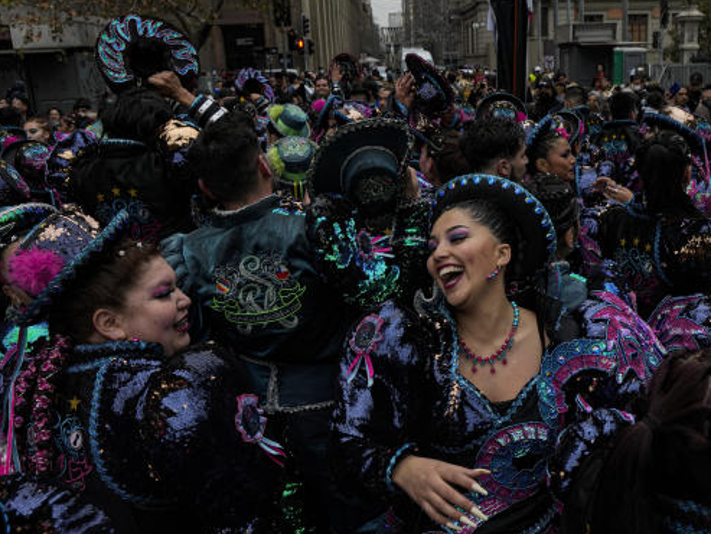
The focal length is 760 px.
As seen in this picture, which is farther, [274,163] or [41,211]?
[274,163]

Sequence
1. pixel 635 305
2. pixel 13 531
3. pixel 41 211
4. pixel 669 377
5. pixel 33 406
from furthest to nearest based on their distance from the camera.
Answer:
pixel 635 305
pixel 41 211
pixel 33 406
pixel 13 531
pixel 669 377

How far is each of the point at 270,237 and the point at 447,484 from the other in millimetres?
1449

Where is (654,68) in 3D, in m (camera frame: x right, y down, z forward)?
(11.14, -7.44, 27.42)

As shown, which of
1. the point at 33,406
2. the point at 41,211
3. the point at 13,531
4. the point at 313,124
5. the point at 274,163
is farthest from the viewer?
the point at 313,124

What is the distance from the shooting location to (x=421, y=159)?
5970 mm

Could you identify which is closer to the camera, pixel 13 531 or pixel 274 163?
pixel 13 531

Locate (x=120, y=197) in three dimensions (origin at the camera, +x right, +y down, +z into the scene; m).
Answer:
(-1.30, -0.39, 4.66)

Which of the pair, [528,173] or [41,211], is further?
[528,173]

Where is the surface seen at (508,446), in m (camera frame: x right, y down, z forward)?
(0.48, 0.56, 2.31)

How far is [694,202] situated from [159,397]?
127 inches

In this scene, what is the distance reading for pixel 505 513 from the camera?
233cm

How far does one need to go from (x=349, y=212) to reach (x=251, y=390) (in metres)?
1.13

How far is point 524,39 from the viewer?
29.7 feet

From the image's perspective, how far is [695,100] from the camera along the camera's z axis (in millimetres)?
12902

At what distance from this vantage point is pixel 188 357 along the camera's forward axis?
92.8 inches

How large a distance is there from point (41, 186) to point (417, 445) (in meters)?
6.54

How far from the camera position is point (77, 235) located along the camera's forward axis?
273 cm

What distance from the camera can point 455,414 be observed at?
2.37 meters

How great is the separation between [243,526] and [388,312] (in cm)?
79

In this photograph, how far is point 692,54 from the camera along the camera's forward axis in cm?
2639

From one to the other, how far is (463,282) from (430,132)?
15.1ft

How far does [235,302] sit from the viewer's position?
3.26m
